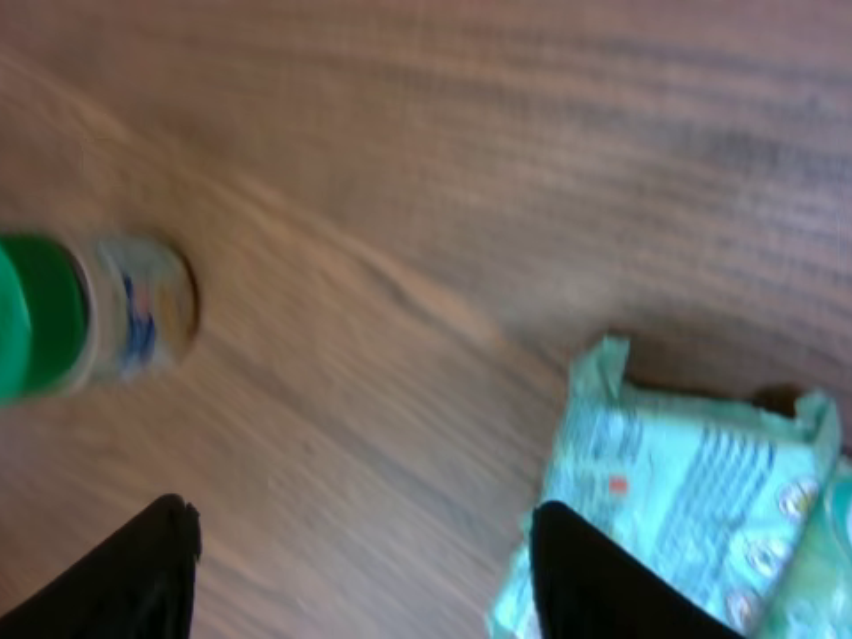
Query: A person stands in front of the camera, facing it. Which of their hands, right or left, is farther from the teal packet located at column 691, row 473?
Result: Right
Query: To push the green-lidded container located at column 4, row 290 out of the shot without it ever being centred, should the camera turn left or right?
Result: Right
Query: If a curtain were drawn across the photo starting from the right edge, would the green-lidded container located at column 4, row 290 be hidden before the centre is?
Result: No
